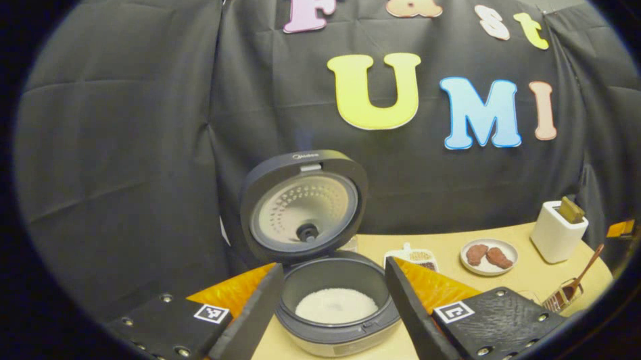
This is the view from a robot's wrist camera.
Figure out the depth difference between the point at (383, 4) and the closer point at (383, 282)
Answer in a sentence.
Taking the point at (383, 282) as the reference, the point at (383, 4) is farther away by 19.6 cm.
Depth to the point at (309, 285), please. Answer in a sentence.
The camera sees the point at (309, 285) at a depth of 43.3 cm.
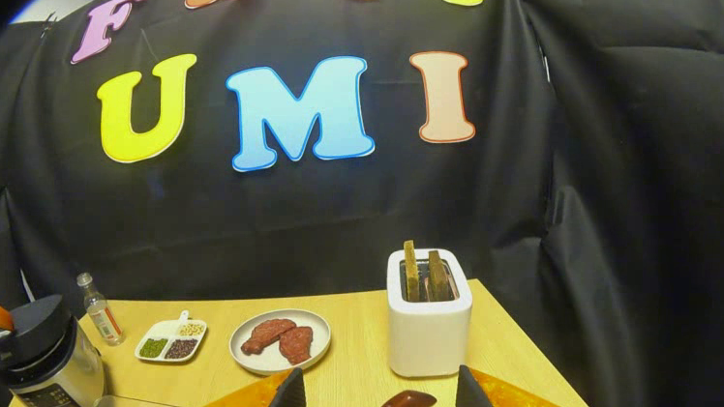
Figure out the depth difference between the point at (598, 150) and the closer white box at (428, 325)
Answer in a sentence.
Taking the white box at (428, 325) as the reference, the point at (598, 150) is farther away by 27.9 cm.
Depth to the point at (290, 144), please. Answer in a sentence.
The camera sees the point at (290, 144) at a depth of 75.7 cm.
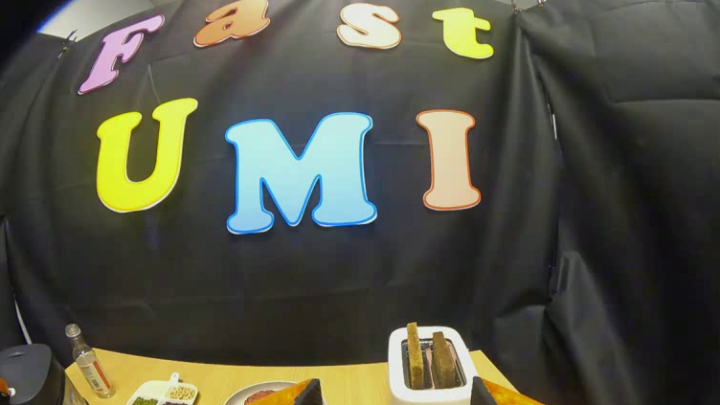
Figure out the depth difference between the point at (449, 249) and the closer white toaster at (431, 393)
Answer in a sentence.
Taking the white toaster at (431, 393) as the reference, the point at (449, 249) is farther away by 48.0 cm.
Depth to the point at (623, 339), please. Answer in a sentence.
The camera sees the point at (623, 339) at a depth of 49.0 cm.
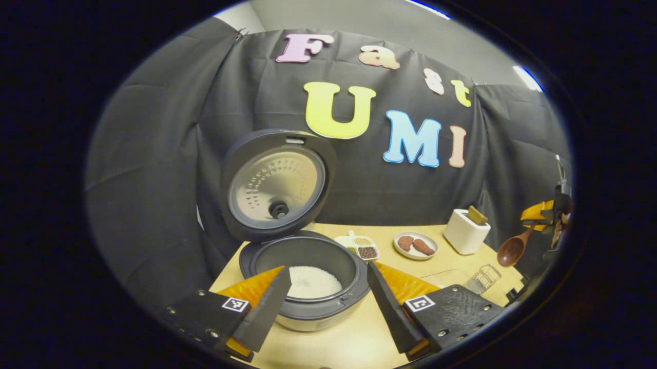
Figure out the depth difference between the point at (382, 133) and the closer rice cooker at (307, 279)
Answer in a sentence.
Taking the rice cooker at (307, 279) as the reference, the point at (382, 133) is farther away by 37.6 cm.
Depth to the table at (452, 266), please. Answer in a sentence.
The camera sees the table at (452, 266) at a depth of 45.1 cm.
